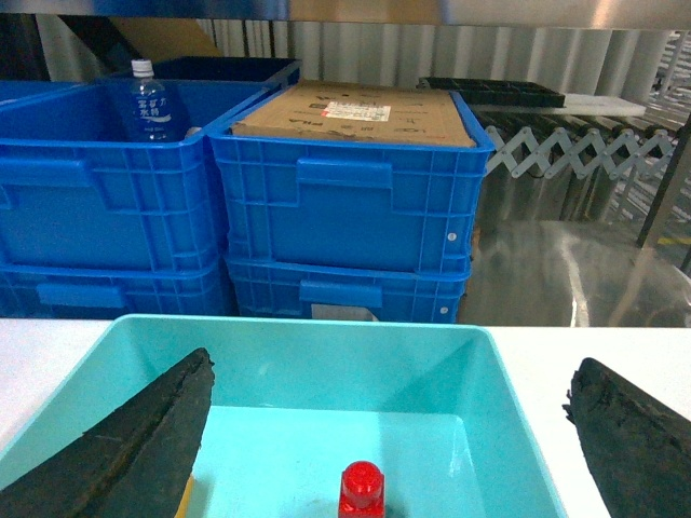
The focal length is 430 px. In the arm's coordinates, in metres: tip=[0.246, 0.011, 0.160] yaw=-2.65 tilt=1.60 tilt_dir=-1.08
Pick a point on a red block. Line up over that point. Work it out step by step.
Red block: at (362, 491)
Spot straight below the gripper: below the picture
Error right in the picture ≈ -0.003 m
Error up in the picture ≈ 0.096 m
Picture right, in the arm's axes = (cos(yaw), sin(yaw)) = (cos(-2.65), sin(-2.65)) = (-0.882, -0.472)
Picture up, in the arm's axes = (-sin(yaw), cos(yaw)) = (0.472, -0.882)
Move = error right × picture right + error up × picture up = -0.003 × (-0.882, -0.472) + 0.096 × (0.472, -0.882) = (0.048, -0.083) m
New position = tip + move = (0.246, 0.011) + (0.048, -0.083) = (0.294, -0.072) m
Length of the move = √(0.048² + (-0.083)²) = 0.096 m
Lined up before moving (within 0.02 m)? 0.096 ≥ 0.02, so no
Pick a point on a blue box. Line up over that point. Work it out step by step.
Blue box: at (502, 372)
Spot straight below the gripper: below the picture
Error right in the picture ≈ 0.099 m
Error up in the picture ≈ 0.165 m
Picture right, in the arm's axes = (cos(yaw), sin(yaw)) = (cos(-2.65), sin(-2.65)) = (-0.882, -0.472)
Picture up, in the arm's axes = (-sin(yaw), cos(yaw)) = (0.472, -0.882)
Move = error right × picture right + error up × picture up = 0.099 × (-0.882, -0.472) + 0.165 × (0.472, -0.882) = (-0.009, -0.192) m
New position = tip + move = (0.246, 0.011) + (-0.009, -0.192) = (0.237, -0.181) m
Length of the move = √((-0.009)² + (-0.192)²) = 0.192 m
Lined up before moving (within 0.02 m)? 0.192 ≥ 0.02, so no
